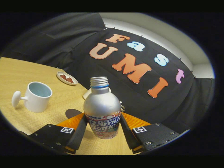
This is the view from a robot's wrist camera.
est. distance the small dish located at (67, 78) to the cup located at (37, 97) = 48 centimeters
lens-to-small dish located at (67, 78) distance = 56 centimeters
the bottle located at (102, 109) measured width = 6 centimeters
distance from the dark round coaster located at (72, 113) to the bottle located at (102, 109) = 24 centimeters
